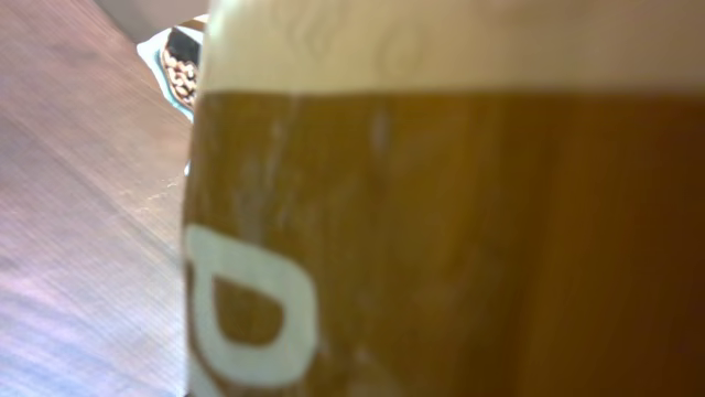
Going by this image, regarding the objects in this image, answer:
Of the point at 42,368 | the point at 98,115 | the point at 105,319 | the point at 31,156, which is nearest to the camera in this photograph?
the point at 42,368

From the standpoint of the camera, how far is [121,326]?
12.62 inches

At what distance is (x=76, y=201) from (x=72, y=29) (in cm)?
23.1

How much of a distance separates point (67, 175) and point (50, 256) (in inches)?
3.29

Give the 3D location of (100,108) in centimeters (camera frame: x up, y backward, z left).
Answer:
(10.0, -40.0, 28.1)

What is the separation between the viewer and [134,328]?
325 millimetres

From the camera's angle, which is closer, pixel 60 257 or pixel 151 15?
pixel 60 257

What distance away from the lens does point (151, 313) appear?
33.6 centimetres

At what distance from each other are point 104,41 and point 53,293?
0.312m

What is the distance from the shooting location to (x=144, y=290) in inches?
13.45

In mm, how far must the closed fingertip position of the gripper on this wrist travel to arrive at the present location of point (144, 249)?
334

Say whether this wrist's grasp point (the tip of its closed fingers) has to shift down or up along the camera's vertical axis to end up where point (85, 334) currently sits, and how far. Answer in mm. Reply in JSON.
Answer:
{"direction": "down", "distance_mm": 84}

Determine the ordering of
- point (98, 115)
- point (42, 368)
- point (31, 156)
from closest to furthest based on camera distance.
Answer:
1. point (42, 368)
2. point (31, 156)
3. point (98, 115)

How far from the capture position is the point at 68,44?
16.42 inches

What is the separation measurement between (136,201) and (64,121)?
0.377ft

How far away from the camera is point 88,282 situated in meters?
0.323

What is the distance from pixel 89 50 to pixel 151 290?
0.998 ft

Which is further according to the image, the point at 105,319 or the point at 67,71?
the point at 67,71

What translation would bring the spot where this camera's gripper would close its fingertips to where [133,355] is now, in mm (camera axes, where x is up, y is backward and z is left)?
(-106, -220, 192)

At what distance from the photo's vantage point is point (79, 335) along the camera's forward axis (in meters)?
0.304

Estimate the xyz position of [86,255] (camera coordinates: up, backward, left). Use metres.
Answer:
(-0.055, -0.332, 0.247)

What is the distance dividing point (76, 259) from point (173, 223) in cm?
8.9

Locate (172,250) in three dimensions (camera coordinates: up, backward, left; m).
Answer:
(-0.056, -0.369, 0.184)

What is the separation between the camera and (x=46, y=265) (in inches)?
12.39

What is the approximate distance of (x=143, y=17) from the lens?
0.428 metres

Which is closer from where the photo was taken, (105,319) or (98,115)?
(105,319)
